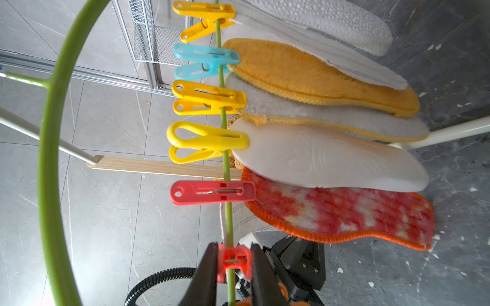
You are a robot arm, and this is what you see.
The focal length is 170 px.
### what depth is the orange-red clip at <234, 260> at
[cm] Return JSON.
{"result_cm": 9.8}

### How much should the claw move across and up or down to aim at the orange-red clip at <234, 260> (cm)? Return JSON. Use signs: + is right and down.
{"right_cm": -0.1, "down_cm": 0.7}

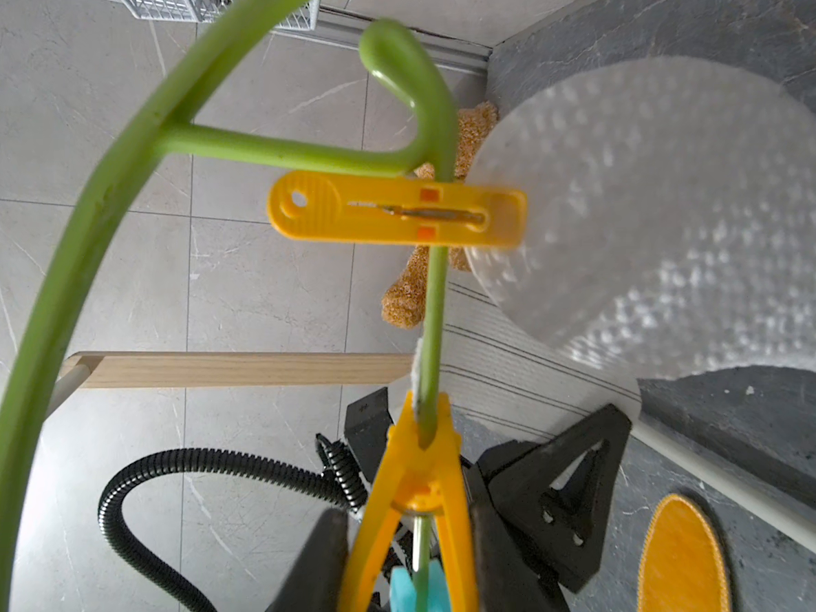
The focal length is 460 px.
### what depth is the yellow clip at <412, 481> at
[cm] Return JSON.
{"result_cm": 10.8}

